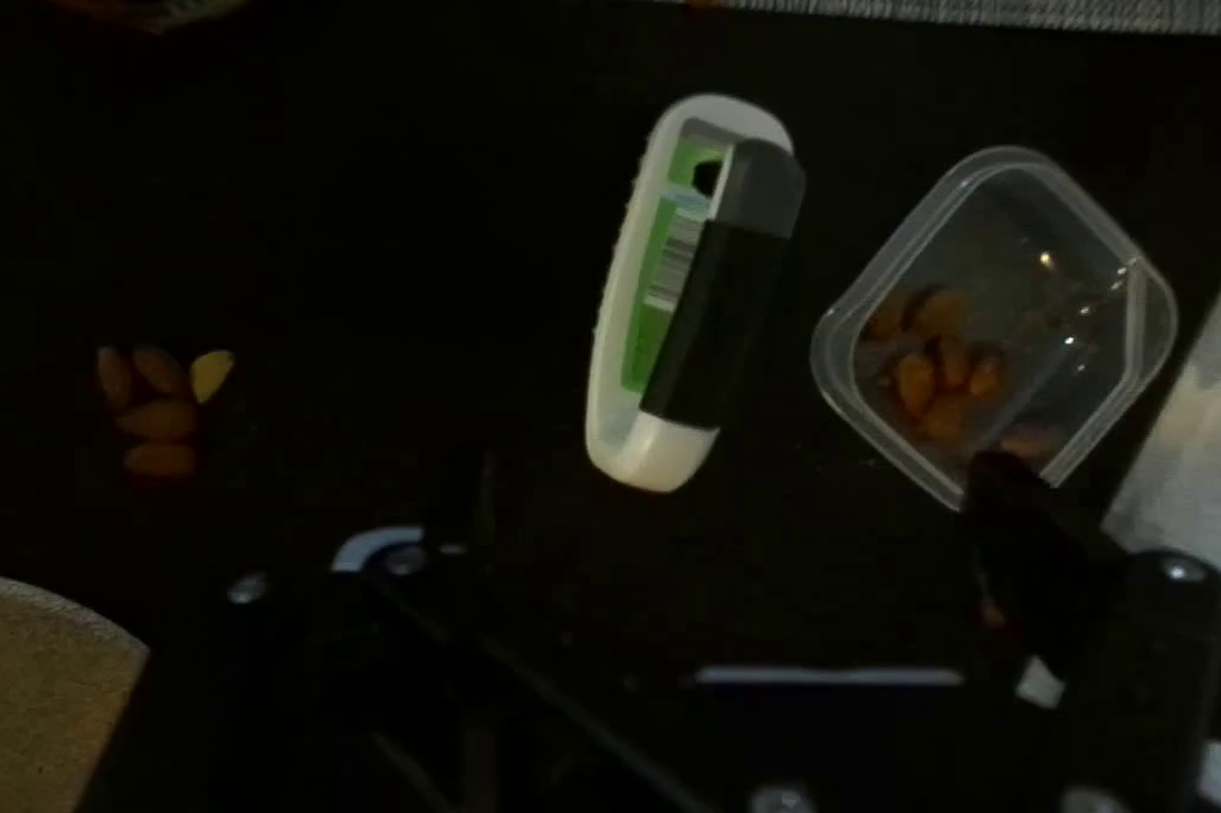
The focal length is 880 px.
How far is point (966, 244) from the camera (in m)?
0.267
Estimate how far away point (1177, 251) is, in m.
0.287
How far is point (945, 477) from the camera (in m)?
0.264
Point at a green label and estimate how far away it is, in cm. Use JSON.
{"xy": [682, 201], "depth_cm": 22.4}
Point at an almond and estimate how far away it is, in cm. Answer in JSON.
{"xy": [162, 420], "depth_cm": 24.5}
